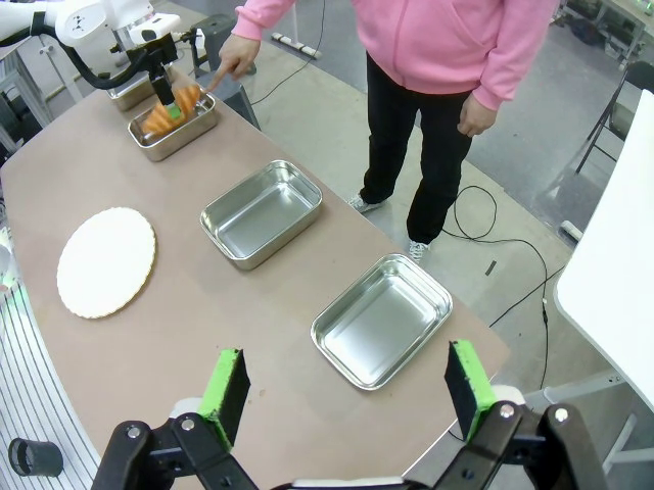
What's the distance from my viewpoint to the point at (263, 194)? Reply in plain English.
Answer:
The camera is separated from the point at (263, 194) by 25.7 inches.
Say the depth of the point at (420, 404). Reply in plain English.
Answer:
The distance between the lens and the point at (420, 404) is 19.1 inches.
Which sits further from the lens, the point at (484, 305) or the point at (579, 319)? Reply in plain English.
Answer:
Between the point at (484, 305) and the point at (579, 319), the one that lies farther from the camera is the point at (484, 305).
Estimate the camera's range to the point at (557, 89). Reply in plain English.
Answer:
The point at (557, 89) appears at a camera distance of 87.9 inches.
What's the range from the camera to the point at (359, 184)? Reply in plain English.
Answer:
Measured from the camera, the point at (359, 184) is 71.9 inches away.
